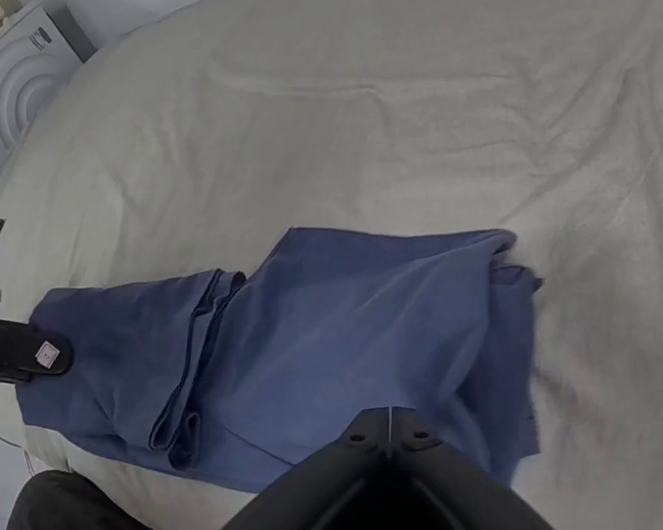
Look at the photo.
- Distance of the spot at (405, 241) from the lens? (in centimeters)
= 28.6
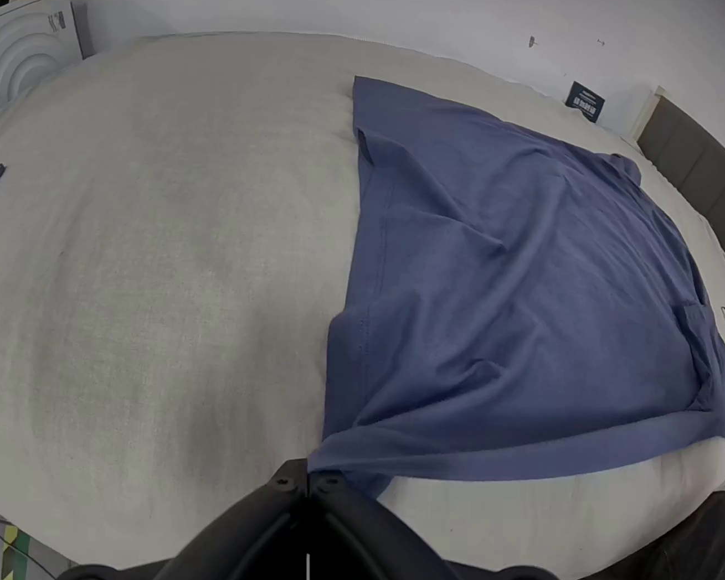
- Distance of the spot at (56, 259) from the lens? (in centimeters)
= 15.6
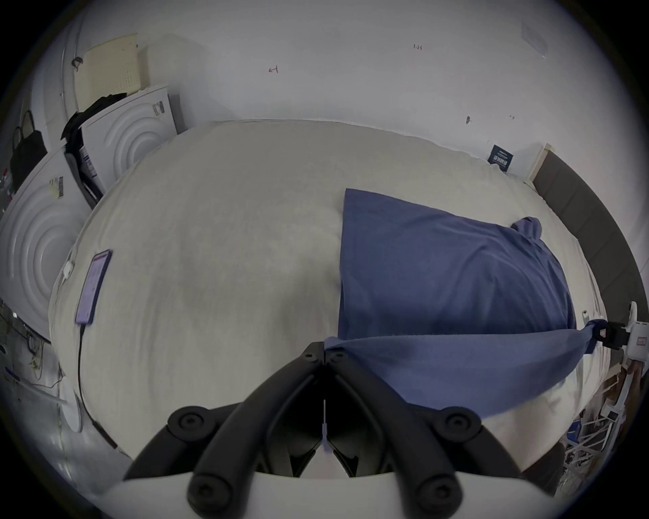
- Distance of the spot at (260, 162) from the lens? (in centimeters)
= 39.1
